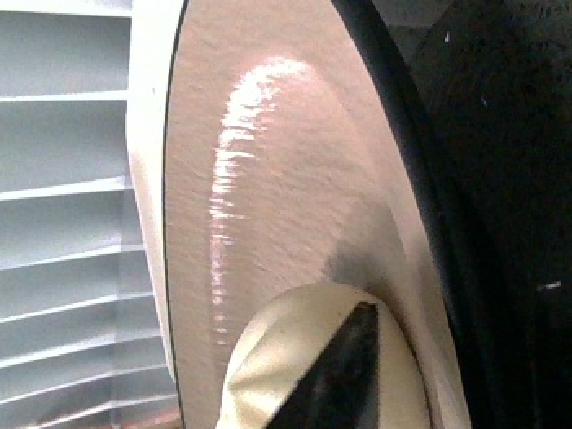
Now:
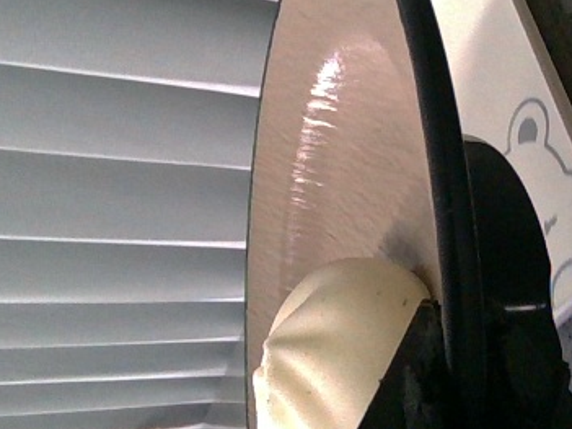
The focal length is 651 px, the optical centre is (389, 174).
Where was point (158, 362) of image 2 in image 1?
[37, 339]
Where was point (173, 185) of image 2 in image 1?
out of view
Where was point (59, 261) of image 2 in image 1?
out of view
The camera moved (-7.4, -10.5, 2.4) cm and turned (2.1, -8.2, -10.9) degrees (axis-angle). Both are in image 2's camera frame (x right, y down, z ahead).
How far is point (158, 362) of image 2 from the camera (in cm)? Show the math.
Same point in image 1: (37, 339)
Lens distortion: small
Without the rotation = (37, 339) rotated by (-2.1, 8.2, 10.9) degrees = (122, 295)
Shift in y = 295 - 362 = -67 px
Pixels from centre = 295 - 174 = 121 px
Depth = (focal length × move down - pixels from centre × move ahead) / shift = (651 × (-10.5) - 121 × 2.4) / (-67) = (-6835.5 - 290.4) / (-67) = -7125.9 / (-67) = 106.4 cm
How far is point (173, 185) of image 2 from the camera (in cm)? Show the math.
Same point in image 1: out of view, so can't triangulate
Depth ≈ 72.9 cm
